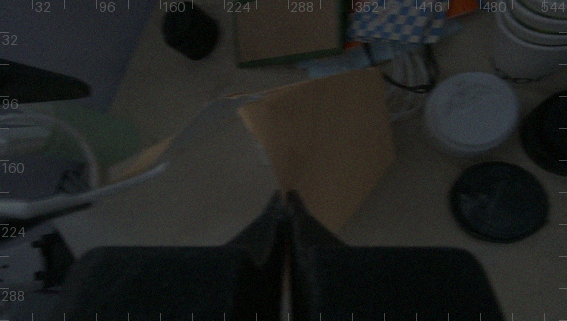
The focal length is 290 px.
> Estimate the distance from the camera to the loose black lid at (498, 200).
0.309 m.
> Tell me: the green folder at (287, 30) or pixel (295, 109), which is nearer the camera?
Pixel (295, 109).
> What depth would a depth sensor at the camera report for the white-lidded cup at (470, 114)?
0.308 m.
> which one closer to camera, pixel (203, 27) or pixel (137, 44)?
Pixel (203, 27).
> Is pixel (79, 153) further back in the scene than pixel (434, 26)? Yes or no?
Yes.
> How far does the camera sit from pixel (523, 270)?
0.307 m.
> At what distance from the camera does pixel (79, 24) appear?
0.586 m.
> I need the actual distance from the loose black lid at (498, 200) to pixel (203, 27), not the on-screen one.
0.516 m.
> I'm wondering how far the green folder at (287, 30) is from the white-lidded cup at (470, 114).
0.275 m.
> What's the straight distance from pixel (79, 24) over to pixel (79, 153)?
0.279 m.
